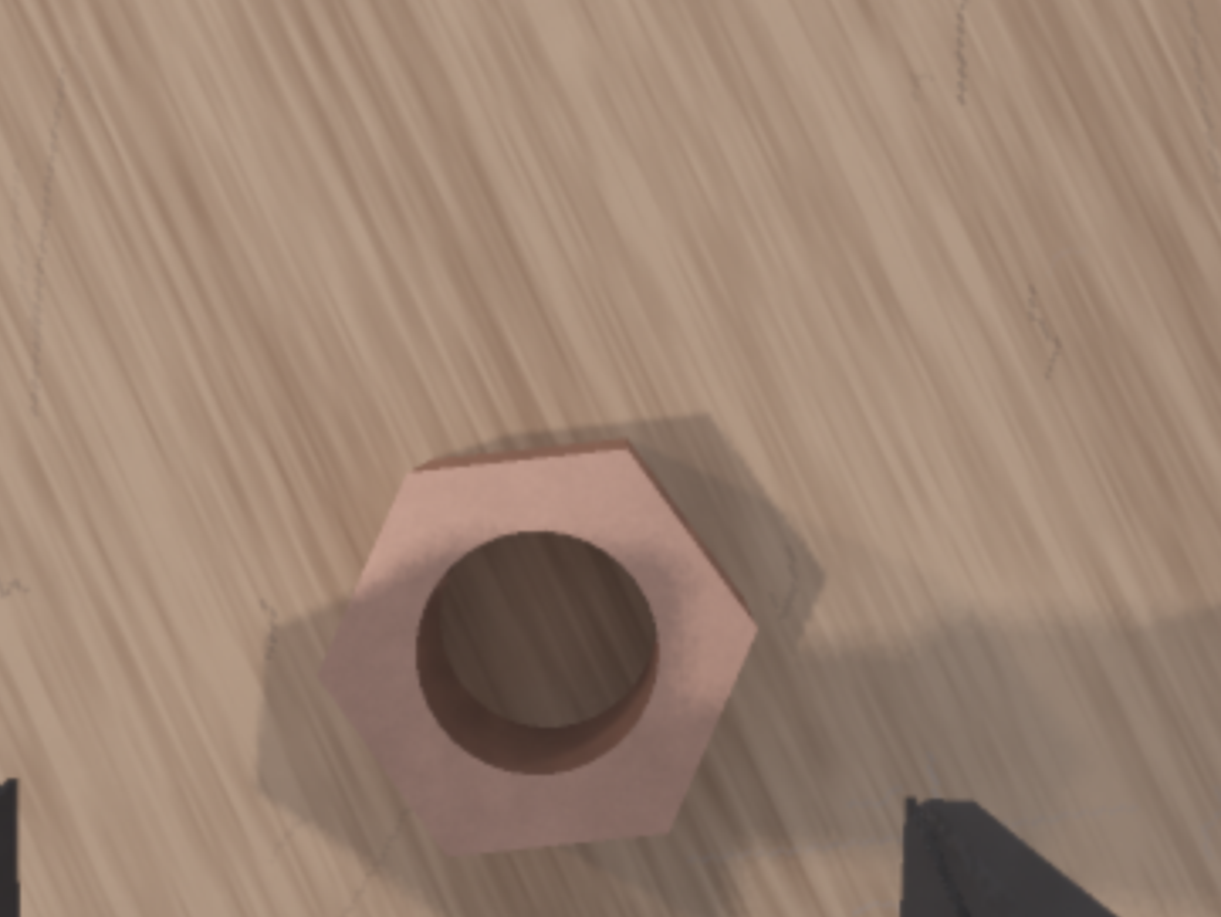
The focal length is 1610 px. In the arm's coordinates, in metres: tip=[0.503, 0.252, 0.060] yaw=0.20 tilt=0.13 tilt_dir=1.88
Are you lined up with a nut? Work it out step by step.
Nut: at (488, 752)
Spot straight below the gripper: (484, 810)
Error right in the picture ≈ 0.000 m
Error up in the picture ≈ 0.004 m
Picture right, in the arm's axes = (cos(yaw), sin(yaw)) = (cos(0.20), sin(0.20)) = (0.980, 0.199)
Picture up, in the arm's axes = (-sin(yaw), cos(yaw)) = (-0.199, 0.980)
Move = error right · picture right + error up · picture up = 0.000 · (0.980, 0.199) + 0.004 · (-0.199, 0.980) = (-0.001, 0.004) m
New position = tip + move = (0.503, 0.252) + (-0.001, 0.004) = (0.502, 0.256) m
Length of the move = √((-0.001)² + 0.004²) = 0.004 m
Lined up (within 0.02 m)? 0.004 < 0.02, so yes
